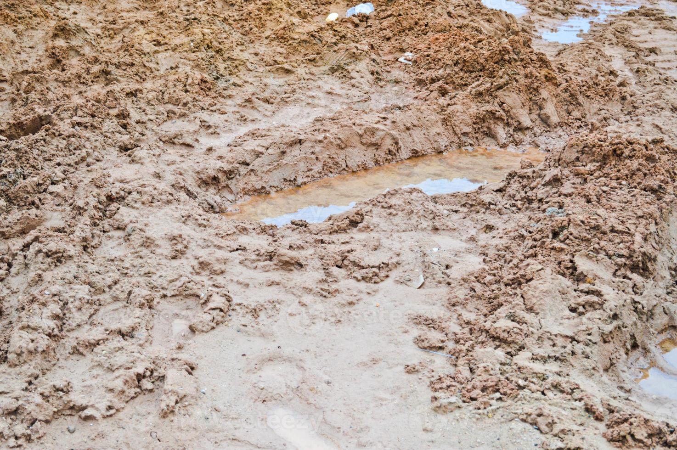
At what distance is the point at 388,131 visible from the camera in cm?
707

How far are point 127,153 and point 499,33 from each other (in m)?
6.75

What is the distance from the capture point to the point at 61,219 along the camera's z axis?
493cm

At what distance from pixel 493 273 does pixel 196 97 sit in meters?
4.41

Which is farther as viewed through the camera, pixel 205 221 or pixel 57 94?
pixel 57 94

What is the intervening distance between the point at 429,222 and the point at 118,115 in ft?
12.1

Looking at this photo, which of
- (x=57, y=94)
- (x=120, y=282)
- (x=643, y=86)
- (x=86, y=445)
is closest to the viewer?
(x=86, y=445)

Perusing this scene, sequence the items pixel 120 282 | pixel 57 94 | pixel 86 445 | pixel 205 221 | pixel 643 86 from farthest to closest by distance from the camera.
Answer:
pixel 643 86 → pixel 57 94 → pixel 205 221 → pixel 120 282 → pixel 86 445

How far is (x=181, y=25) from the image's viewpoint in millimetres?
8008

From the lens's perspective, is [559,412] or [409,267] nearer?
[559,412]

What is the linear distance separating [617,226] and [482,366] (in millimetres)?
1884

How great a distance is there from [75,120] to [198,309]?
317 centimetres

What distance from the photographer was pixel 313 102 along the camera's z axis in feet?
24.5

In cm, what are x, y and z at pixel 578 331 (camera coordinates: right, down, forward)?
(156, 70, 378)

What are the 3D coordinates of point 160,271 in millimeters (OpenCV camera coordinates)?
(-1373, 359, 4461)

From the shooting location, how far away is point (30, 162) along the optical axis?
17.9ft

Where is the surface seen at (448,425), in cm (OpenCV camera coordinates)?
(62, 114, 329)

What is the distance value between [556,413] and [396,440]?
888mm

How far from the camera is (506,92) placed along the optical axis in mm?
7836

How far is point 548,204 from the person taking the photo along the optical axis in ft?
17.3

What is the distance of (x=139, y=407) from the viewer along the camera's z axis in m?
3.36

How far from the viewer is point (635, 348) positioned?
4020 millimetres

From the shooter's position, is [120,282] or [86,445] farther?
[120,282]
